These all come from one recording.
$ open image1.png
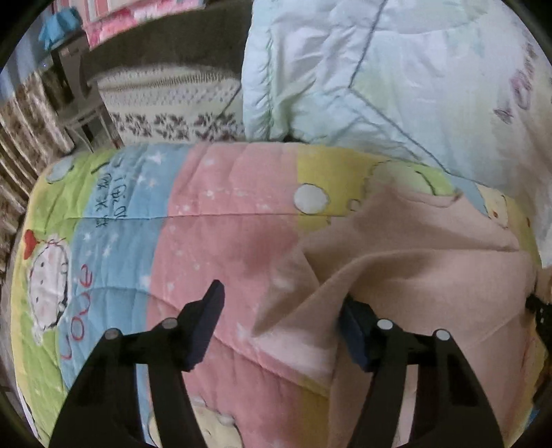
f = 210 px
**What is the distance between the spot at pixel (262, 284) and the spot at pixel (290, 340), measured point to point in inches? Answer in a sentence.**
The spot at pixel (262, 284) and the spot at pixel (290, 340) are 2.2 inches apart.

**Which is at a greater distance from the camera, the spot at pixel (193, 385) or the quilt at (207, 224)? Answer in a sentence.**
Between the spot at pixel (193, 385) and the quilt at (207, 224), the object deeper in the scene is the quilt at (207, 224).

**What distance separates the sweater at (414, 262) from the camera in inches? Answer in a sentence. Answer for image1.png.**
The estimated depth of the sweater at (414, 262) from the camera is 5.0 inches.

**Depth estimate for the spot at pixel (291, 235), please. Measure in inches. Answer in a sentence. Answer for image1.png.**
The depth of the spot at pixel (291, 235) is 6.6 inches.

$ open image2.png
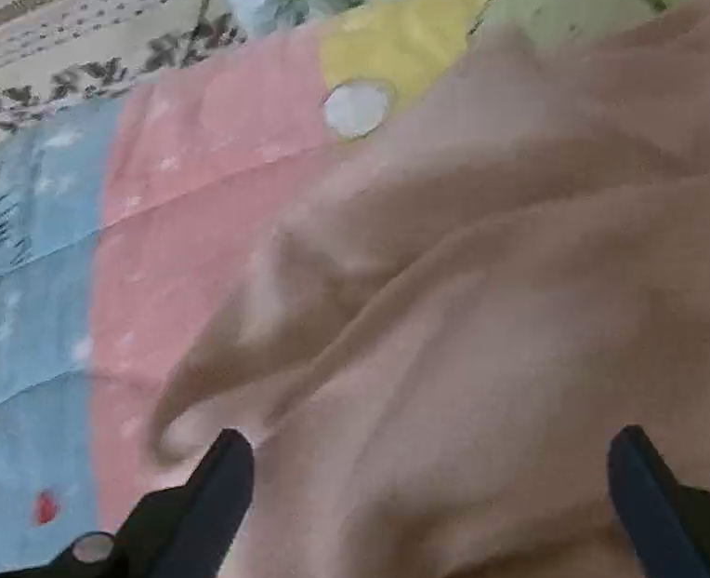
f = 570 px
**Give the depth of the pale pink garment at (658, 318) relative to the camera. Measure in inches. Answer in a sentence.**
In this image, the depth of the pale pink garment at (658, 318) is roughly 6.0 inches.

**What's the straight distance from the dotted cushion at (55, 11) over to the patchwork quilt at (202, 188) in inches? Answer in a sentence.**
The distance of the dotted cushion at (55, 11) from the patchwork quilt at (202, 188) is about 23.8 inches.

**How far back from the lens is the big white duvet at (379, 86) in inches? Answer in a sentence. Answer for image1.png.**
The estimated depth of the big white duvet at (379, 86) from the camera is 10.7 inches.

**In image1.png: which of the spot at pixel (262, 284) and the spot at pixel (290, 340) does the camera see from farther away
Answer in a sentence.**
Looking at the spot at pixel (262, 284) and the spot at pixel (290, 340), the one further back is the spot at pixel (262, 284).

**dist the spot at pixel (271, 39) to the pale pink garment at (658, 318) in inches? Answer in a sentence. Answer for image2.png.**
The pale pink garment at (658, 318) lies at a distance from the spot at pixel (271, 39) of about 8.7 inches.

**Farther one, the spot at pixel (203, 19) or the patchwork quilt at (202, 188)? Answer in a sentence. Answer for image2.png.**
Of the spot at pixel (203, 19) and the patchwork quilt at (202, 188), the one farther from the camera is the spot at pixel (203, 19).

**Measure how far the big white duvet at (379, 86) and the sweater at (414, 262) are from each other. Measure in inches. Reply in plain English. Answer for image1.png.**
Straight-line distance, the big white duvet at (379, 86) to the sweater at (414, 262): 12.3 inches.

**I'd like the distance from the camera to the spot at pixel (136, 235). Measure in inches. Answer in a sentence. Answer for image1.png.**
The range from the camera to the spot at pixel (136, 235) is 6.0 inches.

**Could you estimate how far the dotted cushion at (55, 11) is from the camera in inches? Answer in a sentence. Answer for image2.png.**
Seen from the camera, the dotted cushion at (55, 11) lies at a depth of 24.5 inches.

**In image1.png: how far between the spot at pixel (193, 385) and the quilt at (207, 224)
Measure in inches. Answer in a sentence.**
The spot at pixel (193, 385) and the quilt at (207, 224) sit about 4.9 inches from each other.

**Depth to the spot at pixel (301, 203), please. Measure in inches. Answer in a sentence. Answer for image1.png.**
Seen from the camera, the spot at pixel (301, 203) lies at a depth of 7.1 inches.

